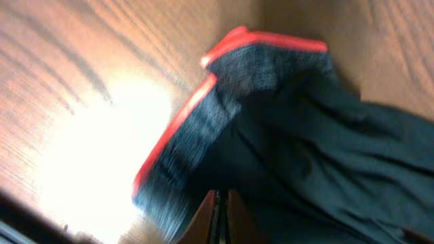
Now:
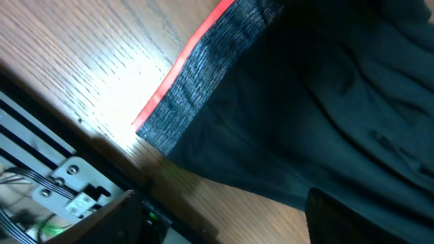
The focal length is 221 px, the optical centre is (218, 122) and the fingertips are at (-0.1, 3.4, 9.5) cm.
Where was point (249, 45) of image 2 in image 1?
[213, 140]
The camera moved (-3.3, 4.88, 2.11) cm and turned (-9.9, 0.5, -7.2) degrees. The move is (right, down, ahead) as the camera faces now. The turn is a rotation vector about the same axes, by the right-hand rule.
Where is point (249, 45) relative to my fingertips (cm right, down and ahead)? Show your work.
Match in image 1: (213, 140)
Lens distortion: small
Without the rotation = (213, 140) rotated by (9.9, -0.5, 7.2) degrees = (211, 101)
Shift in y = 101 − 45 = 56 px
Pixels from centre = 101 − 122 = -21 px
Depth = (focal length × move down − pixels from centre × move ahead) / shift = (221 × 4.88 − (-21) × 2.11) / 56 = (1078.48 − (-44.31)) / 56 = 1122.79 / 56 = 20.0 cm
Right of the camera = (x − centre x) × depth / focal length = (249 − 218) × 20.0 / 221 = 2.8 cm
Down from the camera = (y − centre y) × depth / focal length = (45 − 122) × 20.0 / 221 = -7.0 cm
Offset = (right, down, depth) − fingertips = (2.8, -7.0, 20.0) − (-0.1, 3.4, 9.5) = (2.9, -10.4, 10.5) cm
Between the fingers? no
